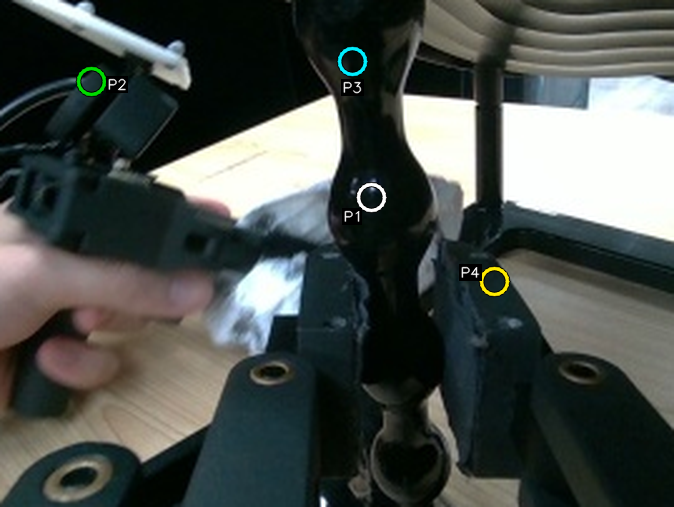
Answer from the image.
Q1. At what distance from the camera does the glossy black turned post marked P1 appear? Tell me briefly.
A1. 0.079 m from the camera.

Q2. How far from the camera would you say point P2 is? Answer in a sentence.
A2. It's roughly 0.215 m from the lens.

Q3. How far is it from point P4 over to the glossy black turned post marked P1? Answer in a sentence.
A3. The distance is about 0.026 m.

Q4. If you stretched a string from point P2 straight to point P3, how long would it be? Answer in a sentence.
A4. The distance is about 0.178 m.

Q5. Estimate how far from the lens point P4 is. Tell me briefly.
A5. Roughly 0.088 m.

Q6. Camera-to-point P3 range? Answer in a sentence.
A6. That's 0.072 m.

